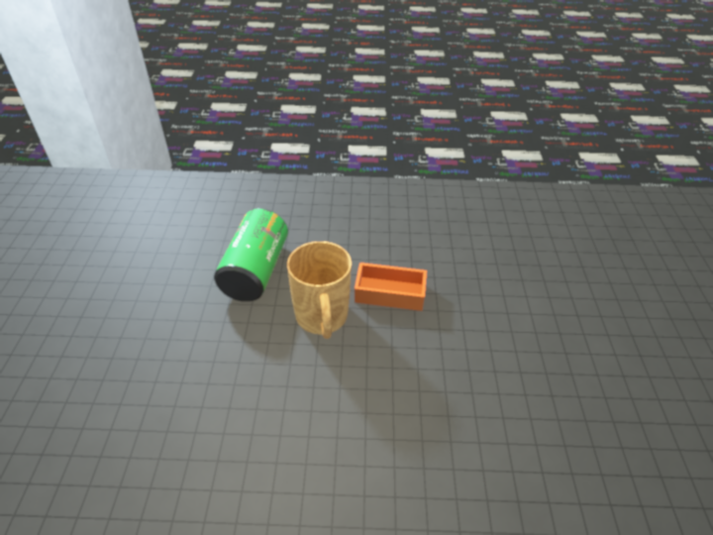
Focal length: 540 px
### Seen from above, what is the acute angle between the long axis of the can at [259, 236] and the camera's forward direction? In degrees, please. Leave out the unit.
10

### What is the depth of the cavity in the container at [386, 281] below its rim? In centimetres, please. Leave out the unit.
2.4

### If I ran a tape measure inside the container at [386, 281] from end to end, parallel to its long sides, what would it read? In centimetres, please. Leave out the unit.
8.3

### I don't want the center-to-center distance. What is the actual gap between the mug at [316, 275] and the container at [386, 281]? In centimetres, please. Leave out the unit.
1.1

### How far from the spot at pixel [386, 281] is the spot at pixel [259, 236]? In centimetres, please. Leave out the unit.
18.1

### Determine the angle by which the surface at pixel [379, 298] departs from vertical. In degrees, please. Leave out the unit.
0

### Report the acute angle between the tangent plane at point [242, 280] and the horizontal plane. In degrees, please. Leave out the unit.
90

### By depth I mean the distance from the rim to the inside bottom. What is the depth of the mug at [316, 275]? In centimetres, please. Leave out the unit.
8.9

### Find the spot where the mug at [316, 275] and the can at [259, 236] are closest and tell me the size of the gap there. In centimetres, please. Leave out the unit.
3.9

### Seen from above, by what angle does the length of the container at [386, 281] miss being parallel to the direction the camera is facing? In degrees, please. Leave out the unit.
83

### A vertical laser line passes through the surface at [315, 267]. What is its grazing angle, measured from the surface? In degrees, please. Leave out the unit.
2

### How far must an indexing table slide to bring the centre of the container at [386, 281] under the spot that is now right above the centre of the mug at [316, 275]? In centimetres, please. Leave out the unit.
9.8

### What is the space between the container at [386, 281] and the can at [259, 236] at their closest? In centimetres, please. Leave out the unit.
11.1

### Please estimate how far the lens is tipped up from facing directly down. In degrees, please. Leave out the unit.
45

